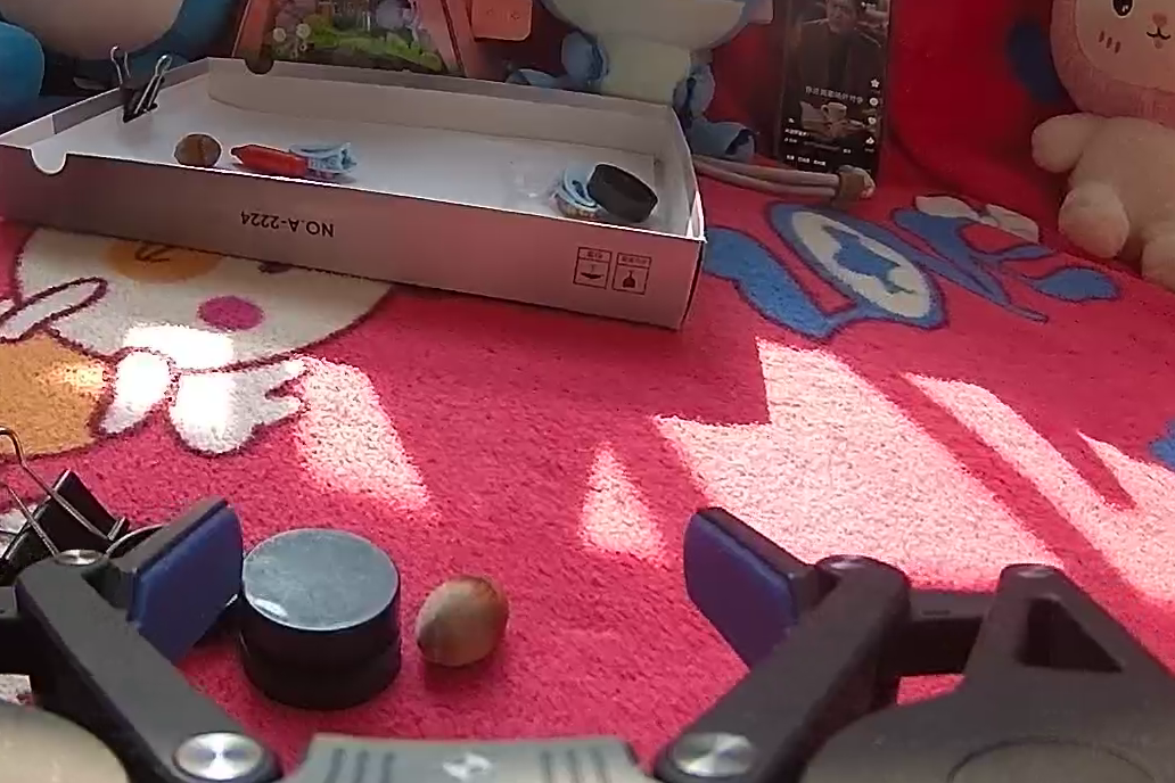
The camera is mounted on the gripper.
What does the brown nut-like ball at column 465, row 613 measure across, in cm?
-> 1.8 cm
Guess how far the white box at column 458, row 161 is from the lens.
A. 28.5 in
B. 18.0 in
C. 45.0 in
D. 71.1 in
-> B.
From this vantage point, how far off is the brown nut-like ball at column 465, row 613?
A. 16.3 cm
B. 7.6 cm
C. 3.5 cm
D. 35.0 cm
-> A.
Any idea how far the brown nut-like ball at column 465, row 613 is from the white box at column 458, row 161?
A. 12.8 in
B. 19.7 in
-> A.
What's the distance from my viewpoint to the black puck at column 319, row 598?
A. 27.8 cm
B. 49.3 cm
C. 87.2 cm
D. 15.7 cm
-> D.
